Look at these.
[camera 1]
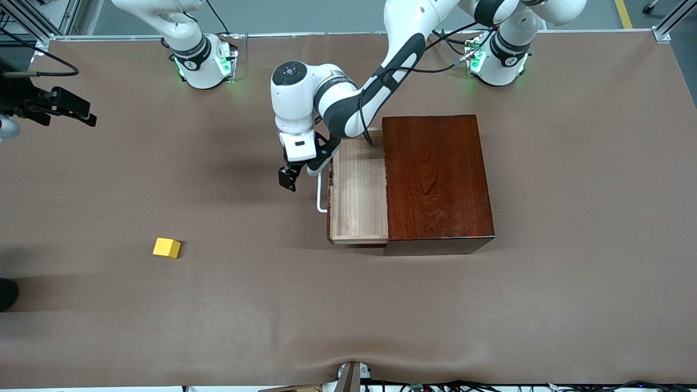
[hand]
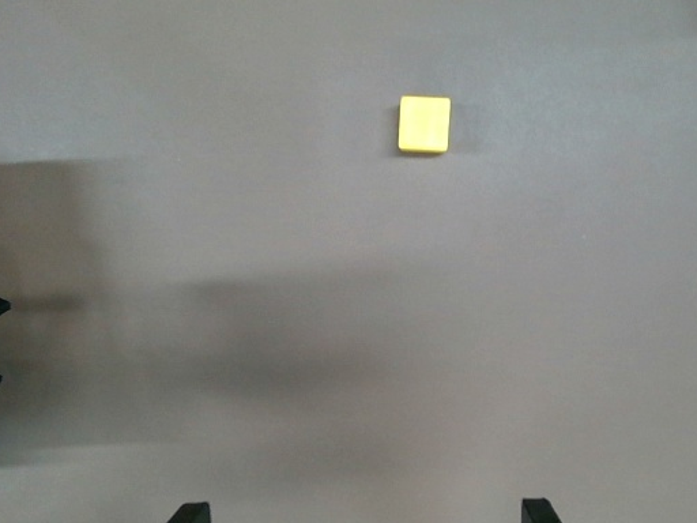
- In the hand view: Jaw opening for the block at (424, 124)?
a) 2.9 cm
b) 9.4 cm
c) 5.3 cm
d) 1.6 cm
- c
